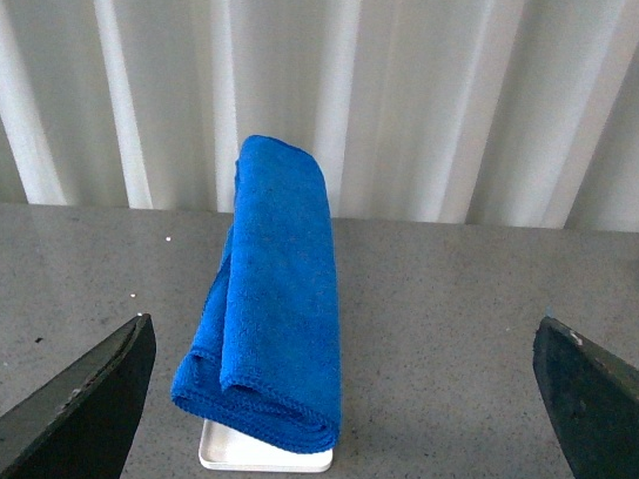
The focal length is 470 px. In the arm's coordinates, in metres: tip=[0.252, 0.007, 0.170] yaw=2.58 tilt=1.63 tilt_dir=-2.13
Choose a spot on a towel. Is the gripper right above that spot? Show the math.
Towel: pixel (259, 373)
Where the gripper would land: below the image
Gap right in the image: about -0.028 m
Gap up in the image: about 0.125 m
Image right, in the arm's axes = (cos(yaw), sin(yaw)) = (cos(2.58), sin(2.58)) = (-0.846, 0.533)
Image up, in the arm's axes = (-sin(yaw), cos(yaw)) = (-0.533, -0.846)
Move = gap right * image right + gap up * image up = -0.028 * (-0.846, 0.533) + 0.125 * (-0.533, -0.846) = (-0.043, -0.121) m
Goal = tip + move = (0.252, 0.007) + (-0.043, -0.121) = (0.209, -0.114) m
Distance to move = sqrt((-0.043)^2 + (-0.121)^2) = 0.128 m
Lined up (within 0.02 m)? 0.128 >= 0.02, so no
